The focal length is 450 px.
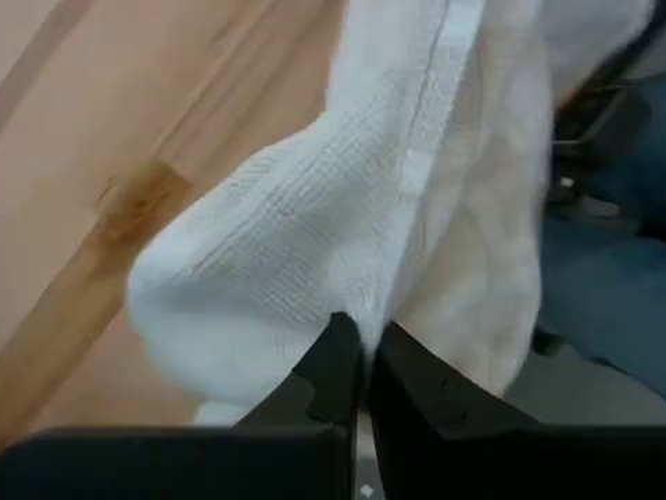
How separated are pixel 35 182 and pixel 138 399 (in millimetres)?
158

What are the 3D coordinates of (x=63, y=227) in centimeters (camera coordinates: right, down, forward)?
(-17.5, -1.5, 28.4)

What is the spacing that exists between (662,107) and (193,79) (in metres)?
0.550

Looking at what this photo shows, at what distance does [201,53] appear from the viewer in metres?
0.278

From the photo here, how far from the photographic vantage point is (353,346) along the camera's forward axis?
8.5cm

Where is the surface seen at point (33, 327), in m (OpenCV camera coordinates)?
(-0.198, 0.051, 0.289)

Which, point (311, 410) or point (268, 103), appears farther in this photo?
point (268, 103)

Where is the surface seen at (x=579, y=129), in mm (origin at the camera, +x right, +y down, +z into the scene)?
(149, -73, 276)

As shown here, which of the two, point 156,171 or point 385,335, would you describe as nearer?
point 385,335

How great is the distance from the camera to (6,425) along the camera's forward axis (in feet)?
0.969

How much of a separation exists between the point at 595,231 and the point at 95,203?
1.903ft

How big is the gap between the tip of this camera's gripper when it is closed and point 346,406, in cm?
4.7

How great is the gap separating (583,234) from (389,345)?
58.6 centimetres

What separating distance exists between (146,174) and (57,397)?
0.165 meters

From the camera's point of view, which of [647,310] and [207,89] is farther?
[647,310]

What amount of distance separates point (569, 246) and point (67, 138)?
1.816 feet

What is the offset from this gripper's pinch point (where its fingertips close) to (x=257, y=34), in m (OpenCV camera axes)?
(-0.055, -0.155, 0.171)

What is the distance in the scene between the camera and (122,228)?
28.9cm

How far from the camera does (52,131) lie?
0.899 feet

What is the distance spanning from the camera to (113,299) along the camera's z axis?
0.294 metres

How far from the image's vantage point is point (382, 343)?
0.087m

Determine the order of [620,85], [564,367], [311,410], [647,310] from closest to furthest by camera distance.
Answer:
[311,410] → [620,85] → [647,310] → [564,367]

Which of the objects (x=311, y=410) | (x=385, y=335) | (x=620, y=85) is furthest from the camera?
(x=620, y=85)

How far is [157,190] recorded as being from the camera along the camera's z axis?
0.945 feet

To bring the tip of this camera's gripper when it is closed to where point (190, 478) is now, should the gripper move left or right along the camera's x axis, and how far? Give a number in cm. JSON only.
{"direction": "left", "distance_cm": 1.8}

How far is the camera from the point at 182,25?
0.274m

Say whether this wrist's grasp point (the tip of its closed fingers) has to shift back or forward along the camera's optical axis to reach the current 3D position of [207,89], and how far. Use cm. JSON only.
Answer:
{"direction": "forward", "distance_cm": 17.2}
